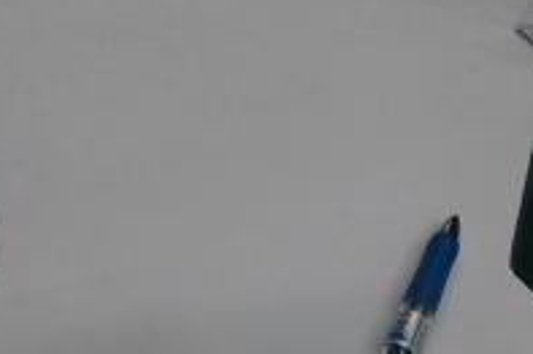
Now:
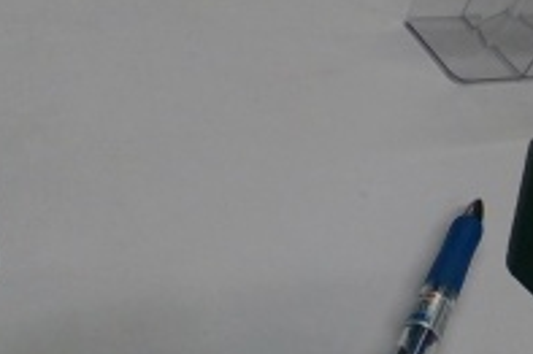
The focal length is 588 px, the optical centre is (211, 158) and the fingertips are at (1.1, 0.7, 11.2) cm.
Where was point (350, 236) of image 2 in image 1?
[329, 257]
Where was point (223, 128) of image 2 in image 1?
[204, 153]
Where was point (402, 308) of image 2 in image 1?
[381, 327]
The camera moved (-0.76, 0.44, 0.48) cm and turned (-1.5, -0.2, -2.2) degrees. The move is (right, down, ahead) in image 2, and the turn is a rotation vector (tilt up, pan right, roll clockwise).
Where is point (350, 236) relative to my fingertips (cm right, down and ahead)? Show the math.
In image 1: (329, 257)
Lens distortion: small
Corrected for the turn = (329, 257) rotated by (1.5, 0.2, 2.2) degrees = (327, 246)
Shift in x = 327 - 350 = -23 px
Pixels from centre = 327 - 211 = 116 px
Depth = (focal length × move right - pixels from centre × move ahead) / shift = (588 × (-0.76) - 116 × 0.48) / (-23) = (-446.88 - 55.68) / (-23) = -502.56 / (-23) = 21.9 cm
Right of the camera = (x - centre x) × depth / focal length = (350 - 211) × 21.9 / 588 = 5.2 cm
Down from the camera = (y - centre y) × depth / focal length = (236 - 158) × 21.9 / 588 = 2.9 cm
From the fingertips = (right, down, depth) - fingertips = (5.2, 2.9, 21.9) - (1.1, 0.7, 11.2) = (4.1, 2.2, 10.7) cm
Between the fingers? no
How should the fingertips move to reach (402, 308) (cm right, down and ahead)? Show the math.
In image 1: (381, 327)
Lens distortion: small
Corrected for the turn = (381, 327) rotated by (1.5, 0.2, 2.2) degrees = (376, 317)
Shift in x = 376 - 402 = -26 px
Pixels from centre = 376 - 211 = 165 px
Depth = (focal length × move right - pixels from centre × move ahead) / shift = (588 × (-0.76) - 165 × 0.48) / (-26) = (-446.88 - 79.2) / (-26) = -526.08 / (-26) = 20.2 cm
Right of the camera = (x - centre x) × depth / focal length = (402 - 211) × 20.2 / 588 = 6.6 cm
Down from the camera = (y - centre y) × depth / focal length = (308 - 158) × 20.2 / 588 = 5.2 cm
From the fingertips = (right, down, depth) - fingertips = (6.6, 5.2, 20.2) - (1.1, 0.7, 11.2) = (5.5, 4.5, 9.0) cm
Between the fingers? no
